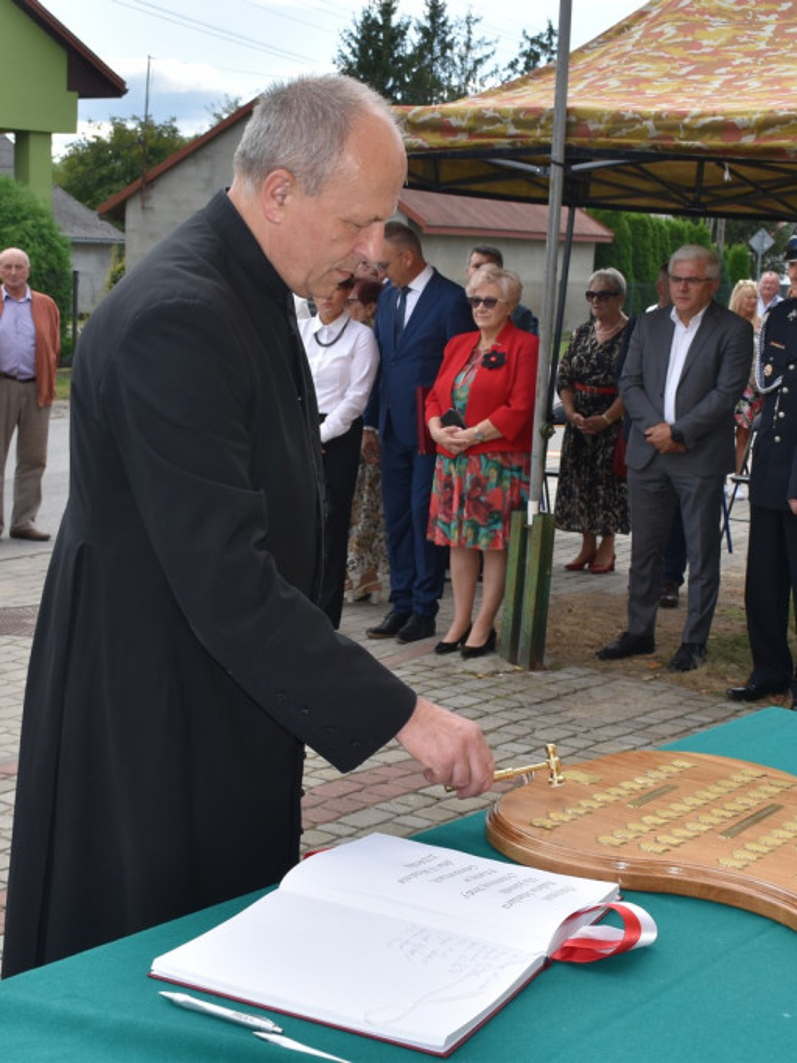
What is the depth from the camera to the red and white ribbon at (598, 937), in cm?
179.4
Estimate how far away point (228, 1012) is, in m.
1.587
